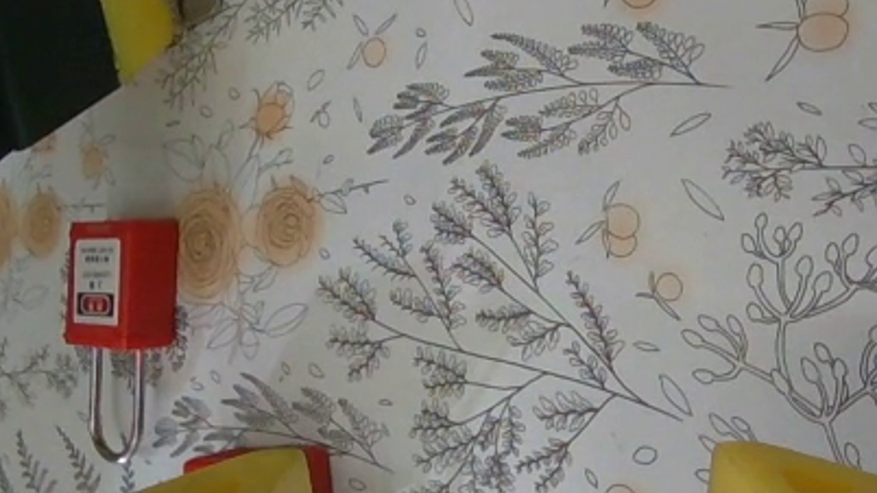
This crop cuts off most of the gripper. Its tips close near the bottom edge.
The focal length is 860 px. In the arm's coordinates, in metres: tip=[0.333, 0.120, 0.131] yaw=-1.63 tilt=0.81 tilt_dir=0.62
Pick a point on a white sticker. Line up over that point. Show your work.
White sticker: at (103, 299)
Where the gripper would land: (793, 384)
Error right in the picture ≈ -0.230 m
Error up in the picture ≈ 0.022 m
Picture right, in the arm's axes = (cos(yaw), sin(yaw)) = (cos(-1.63), sin(-1.63)) = (-0.059, -0.998)
Picture up, in the arm's axes = (-sin(yaw), cos(yaw)) = (0.998, -0.059)
Move = error right · picture right + error up · picture up = -0.230 · (-0.059, -0.998) + 0.022 · (0.998, -0.059) = (0.036, 0.228) m
Target = tip + move = (0.333, 0.120) + (0.036, 0.228) = (0.369, 0.348) m
Distance to move = √(0.036² + 0.228²) = 0.231 m
Lined up already (within 0.02 m)? 0.231 ≥ 0.02, so no
